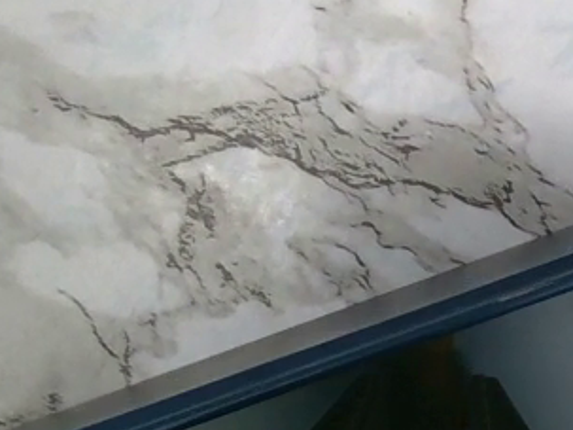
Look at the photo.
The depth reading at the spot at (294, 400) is 158 mm.
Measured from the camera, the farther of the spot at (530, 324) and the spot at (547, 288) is the spot at (530, 324).
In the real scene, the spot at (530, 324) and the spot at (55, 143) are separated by 95 mm, point to point.
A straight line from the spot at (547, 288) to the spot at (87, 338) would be 97 mm long.
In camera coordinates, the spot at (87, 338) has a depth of 164 mm.
